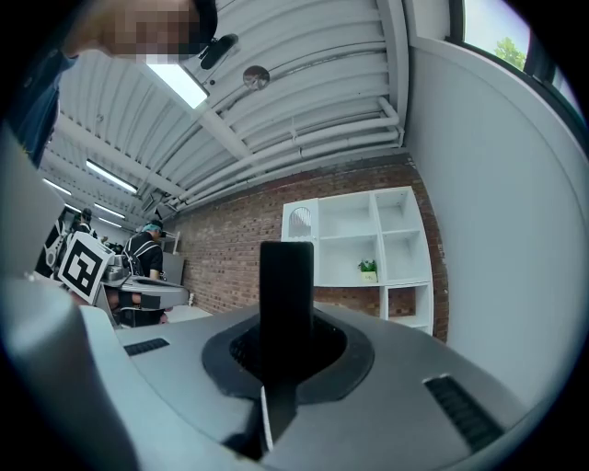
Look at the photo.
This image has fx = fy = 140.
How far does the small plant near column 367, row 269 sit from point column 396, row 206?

60.6 cm

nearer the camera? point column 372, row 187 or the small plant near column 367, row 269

the small plant near column 367, row 269

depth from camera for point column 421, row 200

98.6 cm

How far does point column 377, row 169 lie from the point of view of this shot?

125.3 cm

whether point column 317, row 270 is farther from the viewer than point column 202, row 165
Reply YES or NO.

NO

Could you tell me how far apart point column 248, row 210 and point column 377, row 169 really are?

164.3 cm

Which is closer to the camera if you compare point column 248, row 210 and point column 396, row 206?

point column 396, row 206

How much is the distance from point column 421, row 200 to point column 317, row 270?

115.5 cm

